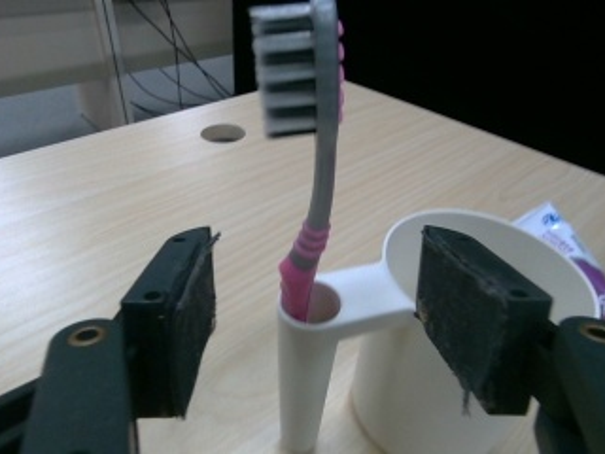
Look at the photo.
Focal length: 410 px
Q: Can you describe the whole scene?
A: A pink and grey toothbrush stands in the narrow side tube of a white cup holder on a light wooden table. Two dark gripper fingers reach in from the left and right, and a partly hidden white and purple package lies behind the cup. Some cables hang in the background near the top left.
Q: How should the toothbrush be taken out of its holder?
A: Grip it gently by the handle above the holder and lift it straight up, without touching the bristles.
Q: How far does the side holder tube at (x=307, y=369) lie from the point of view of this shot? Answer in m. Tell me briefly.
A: Roughly 0.140 m from the viewpoint.
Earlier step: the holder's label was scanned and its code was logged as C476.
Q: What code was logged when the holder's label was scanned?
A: The code was C476.
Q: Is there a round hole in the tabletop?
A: Yes, there is.
